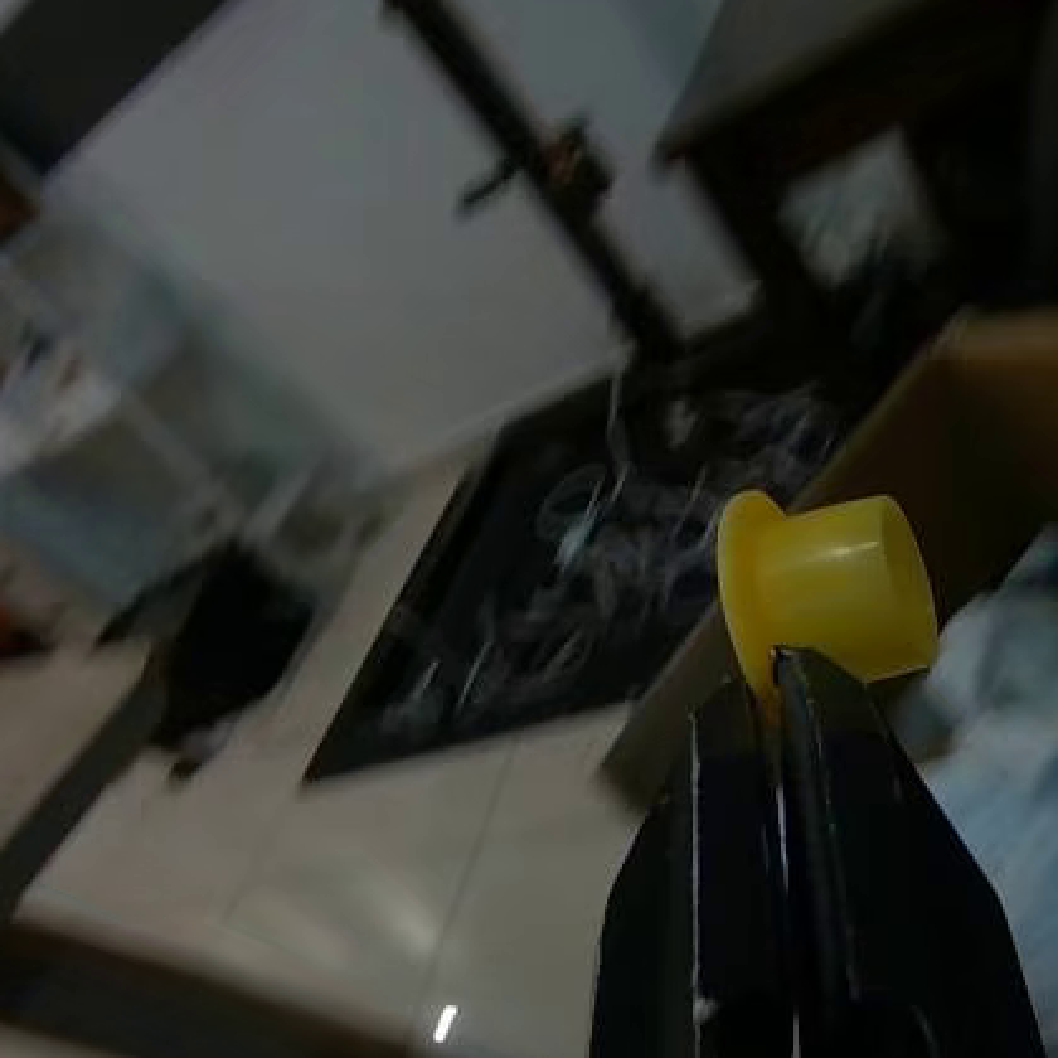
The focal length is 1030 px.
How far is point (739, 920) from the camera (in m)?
0.072
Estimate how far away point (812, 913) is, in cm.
7.3
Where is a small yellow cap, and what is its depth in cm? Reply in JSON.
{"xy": [830, 583], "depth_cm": 12.0}
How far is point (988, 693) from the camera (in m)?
0.384
